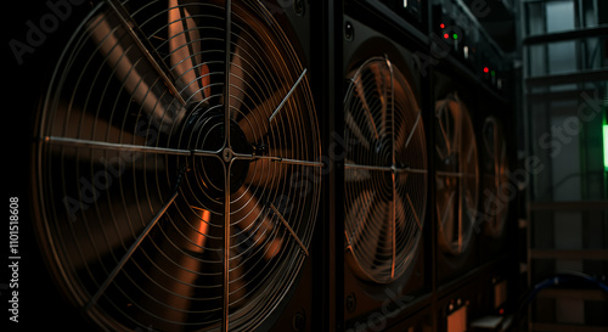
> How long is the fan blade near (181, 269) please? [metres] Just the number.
0.22
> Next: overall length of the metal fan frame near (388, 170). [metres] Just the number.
0.57
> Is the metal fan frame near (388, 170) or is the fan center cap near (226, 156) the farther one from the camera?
metal fan frame
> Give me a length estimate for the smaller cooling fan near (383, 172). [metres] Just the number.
0.56
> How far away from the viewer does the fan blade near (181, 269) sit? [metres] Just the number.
1.41
